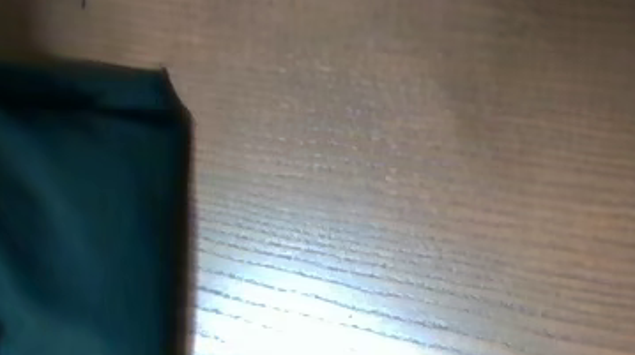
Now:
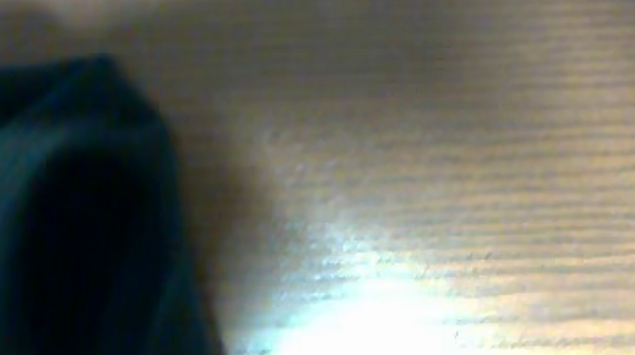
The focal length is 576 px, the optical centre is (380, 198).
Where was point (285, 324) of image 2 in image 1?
[235, 278]
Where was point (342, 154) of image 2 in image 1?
[296, 170]
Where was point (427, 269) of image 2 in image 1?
[339, 264]
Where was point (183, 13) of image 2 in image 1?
[211, 54]
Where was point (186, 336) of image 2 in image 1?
[169, 270]
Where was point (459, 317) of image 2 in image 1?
[355, 305]
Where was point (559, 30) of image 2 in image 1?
[471, 111]
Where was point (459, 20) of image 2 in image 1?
[396, 91]
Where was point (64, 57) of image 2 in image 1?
[133, 70]
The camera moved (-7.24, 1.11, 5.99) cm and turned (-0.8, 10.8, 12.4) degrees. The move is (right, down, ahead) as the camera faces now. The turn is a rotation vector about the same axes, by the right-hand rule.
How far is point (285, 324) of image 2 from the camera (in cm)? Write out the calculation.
In image 1: (235, 278)
Lens distortion: small
With the camera's turn undone = (235, 278) rotated by (0.8, -10.8, -12.4) degrees = (135, 318)
Disparity in x = 135 - 285 = -150 px
Pixels from centre = 135 - 380 = -245 px
Depth = (focal length * move right - pixels from centre * move ahead) / disparity = (576 * (-7.24) - (-245) * 5.99) / (-150) = (-4170.24 - (-1467.55)) / (-150) = -2702.69 / (-150) = 18.0 cm
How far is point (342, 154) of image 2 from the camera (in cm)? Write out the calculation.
In image 1: (296, 170)
Lens distortion: small
With the camera's turn undone = (296, 170) rotated by (0.8, -10.8, -12.4) degrees = (176, 192)
Disparity in x = 176 - 342 = -166 px
Pixels from centre = 176 - 380 = -204 px
Depth = (focal length * move right - pixels from centre * move ahead) / disparity = (576 * (-7.24) - (-204) * 5.99) / (-166) = (-4170.24 - (-1221.96)) / (-166) = -2948.28 / (-166) = 17.8 cm
